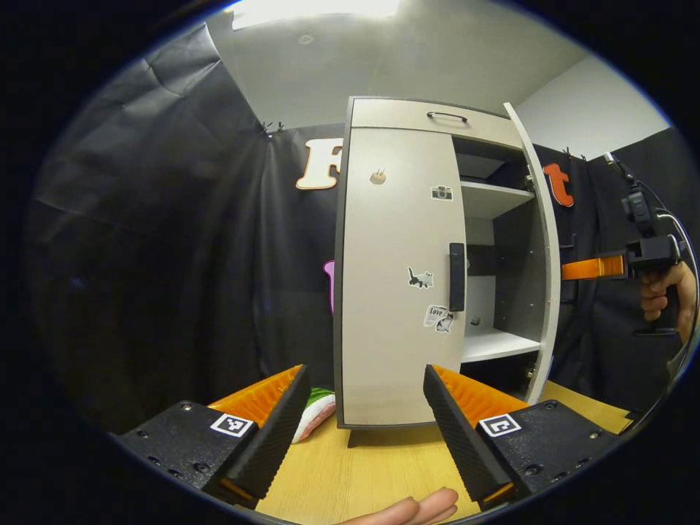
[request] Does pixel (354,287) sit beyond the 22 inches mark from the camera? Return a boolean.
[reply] false
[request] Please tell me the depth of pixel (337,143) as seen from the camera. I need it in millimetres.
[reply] 895 millimetres
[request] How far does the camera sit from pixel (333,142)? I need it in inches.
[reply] 35.3 inches
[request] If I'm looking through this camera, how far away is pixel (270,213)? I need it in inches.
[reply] 35.5 inches
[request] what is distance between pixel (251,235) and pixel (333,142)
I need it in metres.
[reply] 0.570 metres
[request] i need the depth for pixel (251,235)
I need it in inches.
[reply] 34.4 inches
